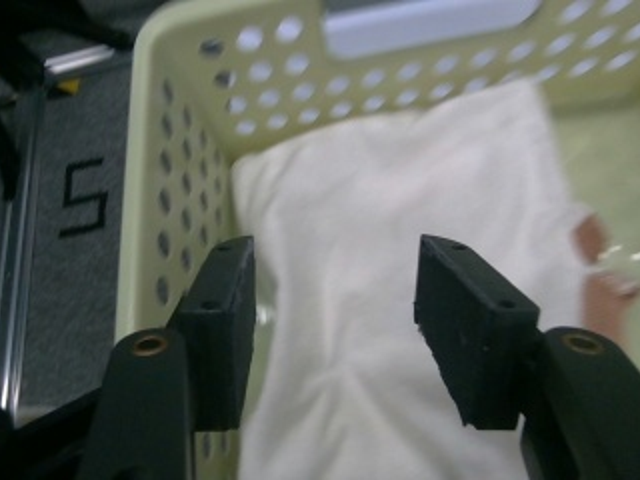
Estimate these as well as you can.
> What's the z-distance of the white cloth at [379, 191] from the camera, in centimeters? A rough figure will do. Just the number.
19
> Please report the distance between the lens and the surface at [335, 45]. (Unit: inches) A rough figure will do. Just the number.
7
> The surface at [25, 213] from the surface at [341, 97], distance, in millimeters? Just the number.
1211
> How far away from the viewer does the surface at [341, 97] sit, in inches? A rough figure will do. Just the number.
8
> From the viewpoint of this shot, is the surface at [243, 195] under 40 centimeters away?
Yes.
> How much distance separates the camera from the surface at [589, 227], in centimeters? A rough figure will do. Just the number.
17
